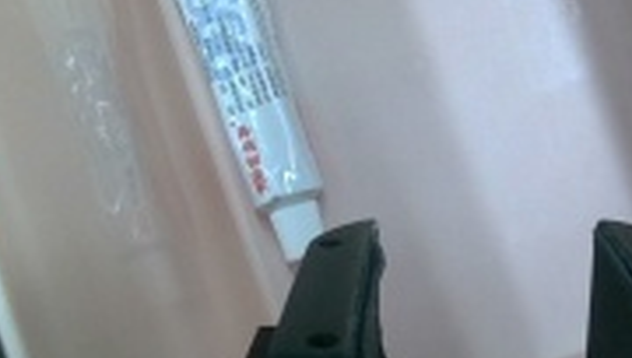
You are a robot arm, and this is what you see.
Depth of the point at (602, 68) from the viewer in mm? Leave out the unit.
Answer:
234
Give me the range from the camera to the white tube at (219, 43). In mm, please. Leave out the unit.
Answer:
250
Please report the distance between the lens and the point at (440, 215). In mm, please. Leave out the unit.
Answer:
243
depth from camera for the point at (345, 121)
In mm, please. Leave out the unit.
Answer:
251
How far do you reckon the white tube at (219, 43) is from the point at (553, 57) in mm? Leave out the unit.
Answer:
105
